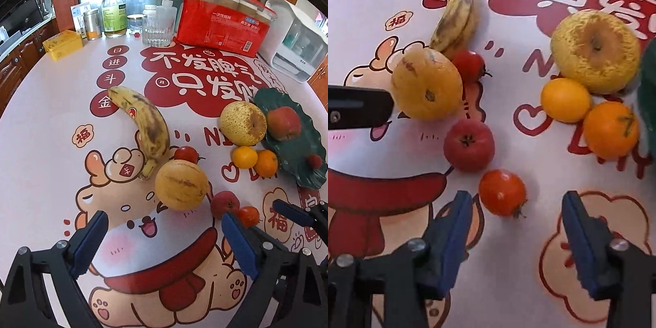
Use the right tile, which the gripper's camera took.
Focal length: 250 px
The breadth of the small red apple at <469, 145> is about 1.3 in.
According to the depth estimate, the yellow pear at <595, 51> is 6.4 in from the camera.
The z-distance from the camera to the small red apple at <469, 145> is 5.9 in.
